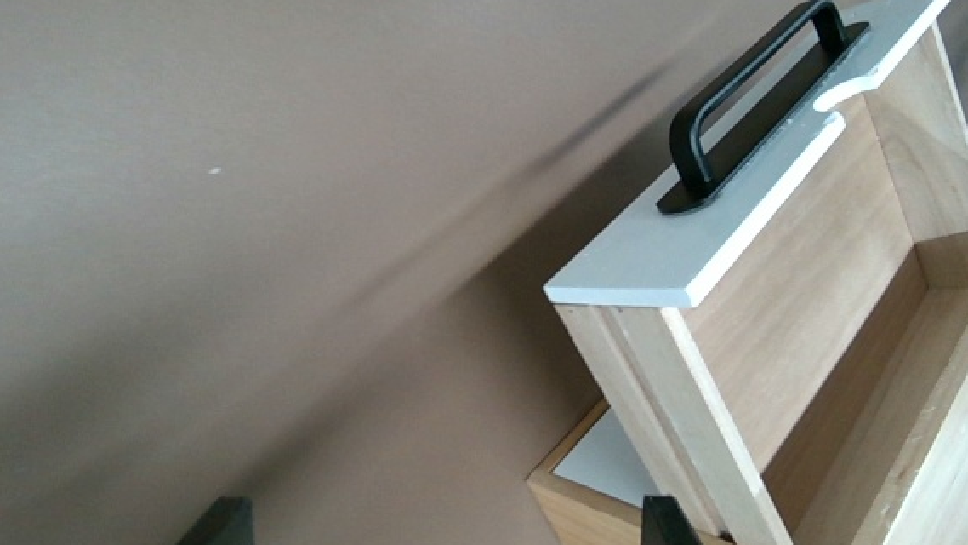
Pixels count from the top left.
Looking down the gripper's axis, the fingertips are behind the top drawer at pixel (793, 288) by 24.7 centimeters.
